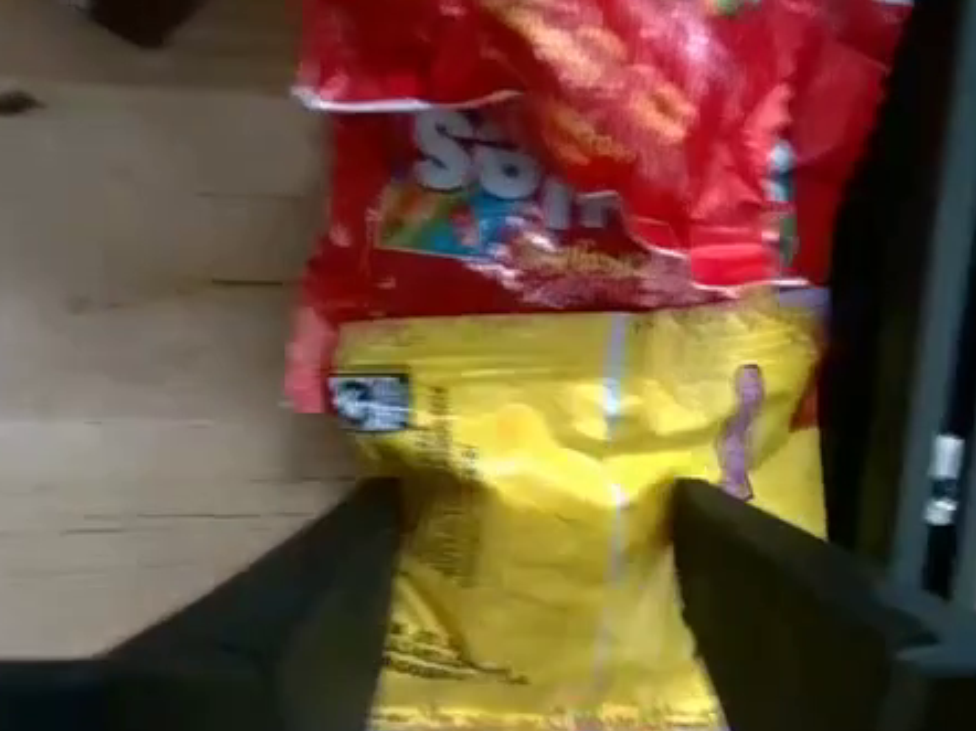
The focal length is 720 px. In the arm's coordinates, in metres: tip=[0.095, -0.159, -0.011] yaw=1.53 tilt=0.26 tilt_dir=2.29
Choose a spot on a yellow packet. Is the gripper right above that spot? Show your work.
Yellow packet: pixel (584, 498)
Spot straight below the gripper: (544, 507)
Gap right in the picture ≈ 0.002 m
Gap up in the picture ≈ 0.005 m
Picture right, in the arm's axes = (cos(yaw), sin(yaw)) = (cos(1.53), sin(1.53)) = (0.041, 0.999)
Picture up, in the arm's axes = (-sin(yaw), cos(yaw)) = (-0.999, 0.041)
Move = gap right * picture right + gap up * picture up = 0.002 * (0.041, 0.999) + 0.005 * (-0.999, 0.041) = (-0.005, 0.002) m
Goal = tip + move = (0.095, -0.159) + (-0.005, 0.002) = (0.090, -0.157) m
Distance to move = sqrt((-0.005)^2 + 0.002^2) = 0.005 m
Lined up (within 0.02 m)? 0.005 < 0.02, so yes
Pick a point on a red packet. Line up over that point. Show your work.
Red packet: pixel (584, 133)
Spot straight below the gripper: (544, 507)
Gap right in the picture ≈ -0.003 m
Gap up in the picture ≈ 0.051 m
Picture right, in the arm's axes = (cos(yaw), sin(yaw)) = (cos(1.53), sin(1.53)) = (0.041, 0.999)
Picture up, in the arm's axes = (-sin(yaw), cos(yaw)) = (-0.999, 0.041)
Move = gap right * picture right + gap up * picture up = -0.003 * (0.041, 0.999) + 0.051 * (-0.999, 0.041) = (-0.051, -0.001) m
Goal = tip + move = (0.095, -0.159) + (-0.051, -0.001) = (0.044, -0.160) m
Distance to move = sqrt((-0.051)^2 + (-0.001)^2) = 0.051 m
Already lined up (within 0.02 m)? 0.051 >= 0.02, so no
